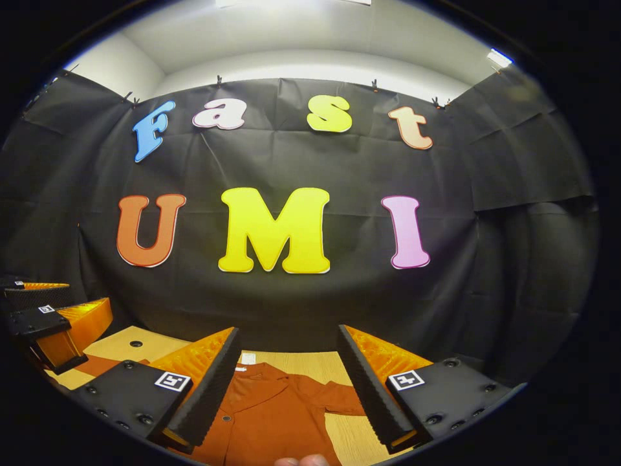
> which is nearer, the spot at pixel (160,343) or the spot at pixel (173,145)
the spot at pixel (160,343)
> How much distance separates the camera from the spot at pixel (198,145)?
64.7 cm
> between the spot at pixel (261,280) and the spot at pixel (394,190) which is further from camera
the spot at pixel (394,190)
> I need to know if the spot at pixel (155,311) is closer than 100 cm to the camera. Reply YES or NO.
YES
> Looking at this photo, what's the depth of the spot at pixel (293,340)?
63.7 cm
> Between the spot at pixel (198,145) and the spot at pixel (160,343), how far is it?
86.5 cm
